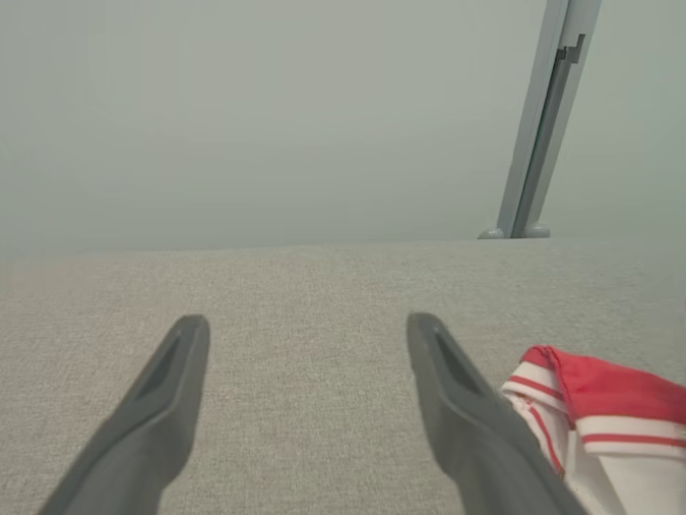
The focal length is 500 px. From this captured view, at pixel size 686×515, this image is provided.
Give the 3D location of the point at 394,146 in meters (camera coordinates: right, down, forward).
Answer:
(0.067, -0.146, 0.675)

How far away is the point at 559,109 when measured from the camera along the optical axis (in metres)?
0.70

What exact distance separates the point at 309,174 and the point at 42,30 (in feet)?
1.14

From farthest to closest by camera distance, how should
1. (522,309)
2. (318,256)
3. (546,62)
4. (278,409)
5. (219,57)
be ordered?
(546,62), (219,57), (318,256), (522,309), (278,409)

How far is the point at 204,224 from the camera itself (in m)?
0.68

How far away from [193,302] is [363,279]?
0.396ft

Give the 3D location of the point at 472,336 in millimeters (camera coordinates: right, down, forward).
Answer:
(77, 48, 299)

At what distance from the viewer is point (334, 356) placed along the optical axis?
0.911 ft

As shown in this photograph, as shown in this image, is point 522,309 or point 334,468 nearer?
point 334,468

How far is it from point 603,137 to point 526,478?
2.508 feet

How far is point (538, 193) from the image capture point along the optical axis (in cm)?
75.5

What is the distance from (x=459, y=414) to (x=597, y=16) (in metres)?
0.72

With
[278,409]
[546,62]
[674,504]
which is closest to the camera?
[674,504]

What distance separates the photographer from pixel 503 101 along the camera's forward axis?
673 mm

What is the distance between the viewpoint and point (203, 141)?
0.63 meters

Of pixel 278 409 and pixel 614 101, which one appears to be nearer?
pixel 278 409

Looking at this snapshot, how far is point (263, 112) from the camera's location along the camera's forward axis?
626 millimetres

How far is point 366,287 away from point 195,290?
12.0cm

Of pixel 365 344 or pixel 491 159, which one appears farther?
pixel 491 159

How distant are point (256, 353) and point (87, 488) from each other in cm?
22.0

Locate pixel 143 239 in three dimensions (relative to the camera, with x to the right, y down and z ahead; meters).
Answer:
(-0.277, -0.024, 0.675)

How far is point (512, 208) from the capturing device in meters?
0.76

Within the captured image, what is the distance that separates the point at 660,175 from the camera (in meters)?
0.76
